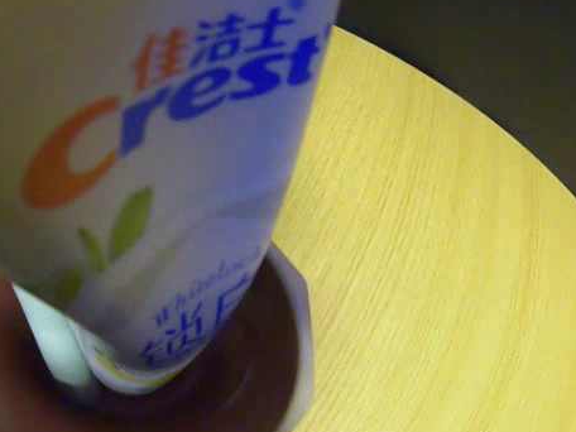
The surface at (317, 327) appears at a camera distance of 21.2 cm.
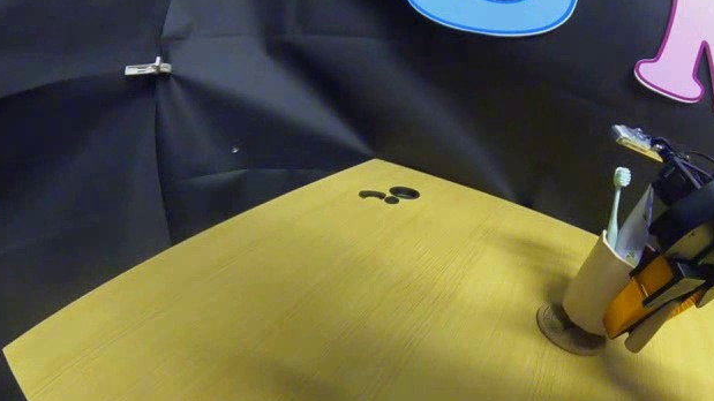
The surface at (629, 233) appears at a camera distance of 27.5 cm.
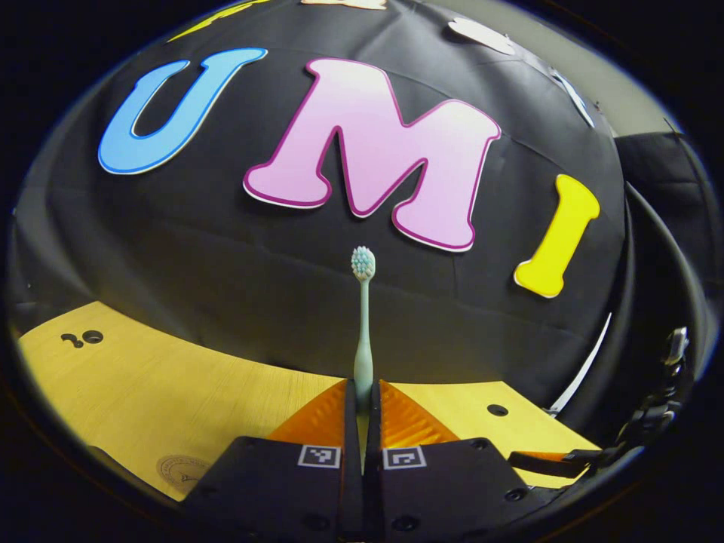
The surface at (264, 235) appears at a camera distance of 31.9 cm.
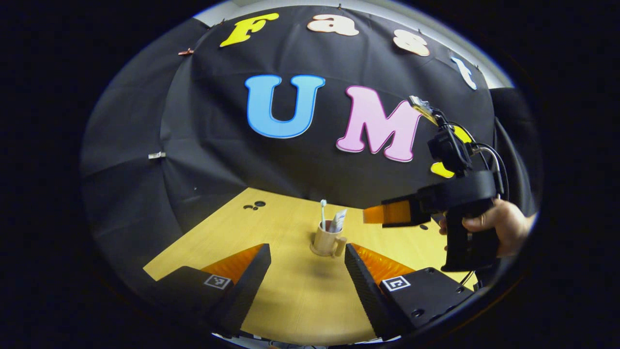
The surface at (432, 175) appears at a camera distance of 59.7 cm.
